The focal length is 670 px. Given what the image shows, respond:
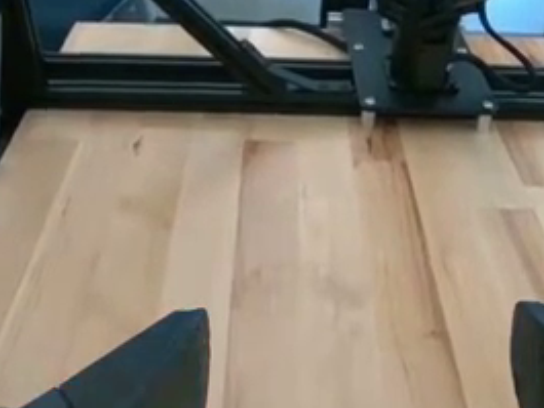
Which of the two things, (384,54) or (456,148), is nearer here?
(456,148)

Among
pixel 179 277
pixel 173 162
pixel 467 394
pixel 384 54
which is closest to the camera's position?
pixel 467 394

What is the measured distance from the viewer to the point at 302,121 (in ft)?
1.951

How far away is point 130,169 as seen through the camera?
1.769ft

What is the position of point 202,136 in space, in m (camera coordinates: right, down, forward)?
(-0.059, -0.058, 0.574)

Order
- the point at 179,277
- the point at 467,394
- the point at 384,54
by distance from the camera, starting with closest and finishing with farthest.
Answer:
1. the point at 467,394
2. the point at 179,277
3. the point at 384,54

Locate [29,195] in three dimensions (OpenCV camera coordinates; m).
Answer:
(-0.181, -0.006, 0.510)

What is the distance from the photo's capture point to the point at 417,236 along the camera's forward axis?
48.1cm

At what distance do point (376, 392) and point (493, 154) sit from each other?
27.3 centimetres

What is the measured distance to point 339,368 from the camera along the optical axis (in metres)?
0.391

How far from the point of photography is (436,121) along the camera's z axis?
23.56 inches

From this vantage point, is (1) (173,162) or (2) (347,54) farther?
(2) (347,54)

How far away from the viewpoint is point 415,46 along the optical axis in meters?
0.574

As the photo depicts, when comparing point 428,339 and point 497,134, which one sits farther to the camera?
point 497,134

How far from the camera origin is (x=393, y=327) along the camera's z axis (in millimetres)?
416

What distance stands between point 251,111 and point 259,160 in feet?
0.239

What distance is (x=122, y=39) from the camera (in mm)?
695

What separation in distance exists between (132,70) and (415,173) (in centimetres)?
28.1

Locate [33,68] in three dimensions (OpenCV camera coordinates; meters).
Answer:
(-0.204, -0.117, 0.585)

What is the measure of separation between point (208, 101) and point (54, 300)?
24.4cm

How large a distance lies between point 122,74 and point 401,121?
26.2 centimetres

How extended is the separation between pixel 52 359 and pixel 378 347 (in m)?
0.194

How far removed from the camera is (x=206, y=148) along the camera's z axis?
1.840 ft
